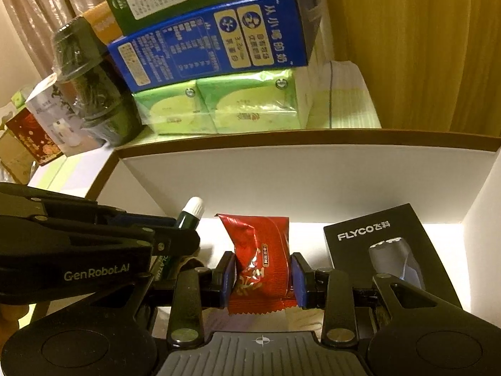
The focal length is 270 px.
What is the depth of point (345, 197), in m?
0.219
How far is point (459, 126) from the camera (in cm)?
52.8
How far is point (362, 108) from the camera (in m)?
0.357
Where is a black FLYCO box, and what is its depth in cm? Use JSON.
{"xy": [390, 241], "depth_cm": 18.1}
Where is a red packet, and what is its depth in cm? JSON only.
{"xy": [263, 286], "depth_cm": 12.3}
